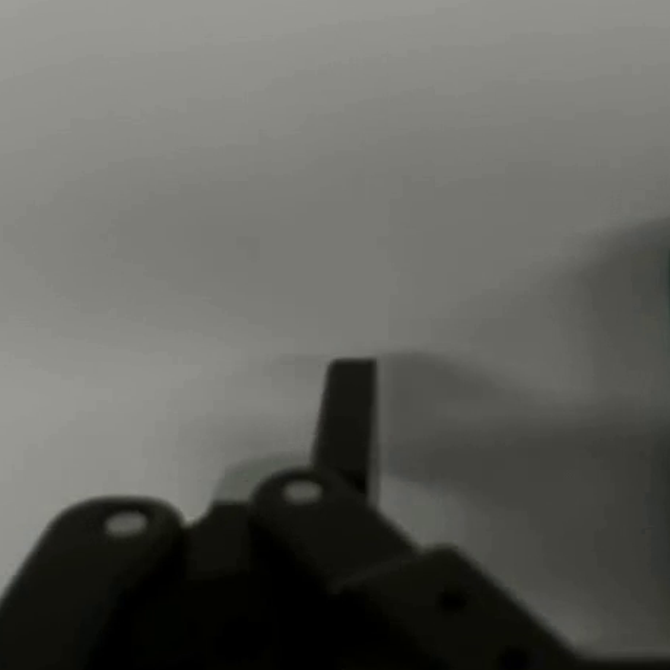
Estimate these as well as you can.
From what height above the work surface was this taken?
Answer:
15.9 cm
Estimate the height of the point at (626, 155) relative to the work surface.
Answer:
0.0 cm
